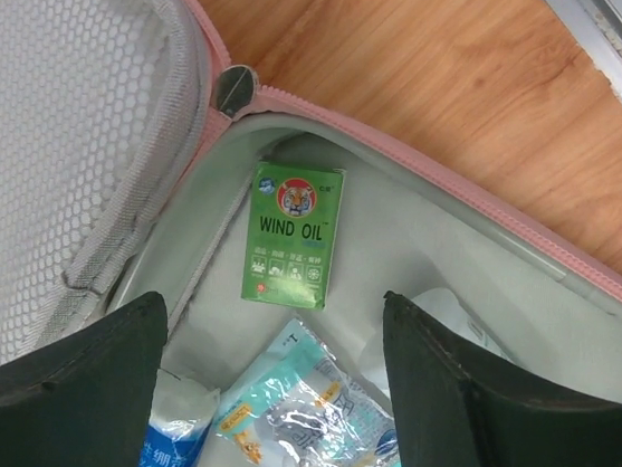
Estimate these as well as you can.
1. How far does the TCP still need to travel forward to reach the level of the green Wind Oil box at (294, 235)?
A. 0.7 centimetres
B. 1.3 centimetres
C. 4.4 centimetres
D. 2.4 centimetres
C.
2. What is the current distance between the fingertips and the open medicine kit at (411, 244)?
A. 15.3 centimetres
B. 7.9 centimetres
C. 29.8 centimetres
B.
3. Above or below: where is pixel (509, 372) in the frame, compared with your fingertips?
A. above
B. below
B.
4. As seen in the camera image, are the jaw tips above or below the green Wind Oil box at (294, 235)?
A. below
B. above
A.
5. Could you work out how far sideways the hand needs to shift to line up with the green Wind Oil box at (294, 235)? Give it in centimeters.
0.8 centimetres to the right.
